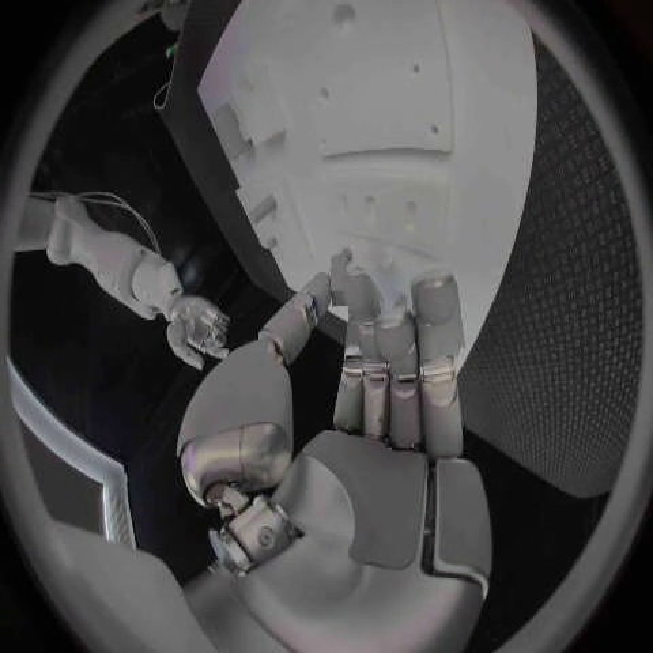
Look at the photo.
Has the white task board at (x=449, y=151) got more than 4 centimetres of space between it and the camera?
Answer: yes
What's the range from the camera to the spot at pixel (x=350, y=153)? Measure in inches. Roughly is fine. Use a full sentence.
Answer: The distance from the camera to the spot at pixel (x=350, y=153) is 5 inches.
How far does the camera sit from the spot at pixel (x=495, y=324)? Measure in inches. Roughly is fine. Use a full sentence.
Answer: The estimated depth of the spot at pixel (x=495, y=324) from the camera is 5 inches.
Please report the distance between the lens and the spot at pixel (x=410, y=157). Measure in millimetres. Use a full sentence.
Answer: The spot at pixel (x=410, y=157) appears at a camera distance of 101 millimetres.
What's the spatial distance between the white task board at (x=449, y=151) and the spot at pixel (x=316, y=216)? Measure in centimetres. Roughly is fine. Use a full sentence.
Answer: The distance separating the white task board at (x=449, y=151) and the spot at pixel (x=316, y=216) is roughly 15 centimetres.
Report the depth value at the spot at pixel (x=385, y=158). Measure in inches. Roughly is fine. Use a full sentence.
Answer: Seen from the camera, the spot at pixel (x=385, y=158) lies at a depth of 4 inches.
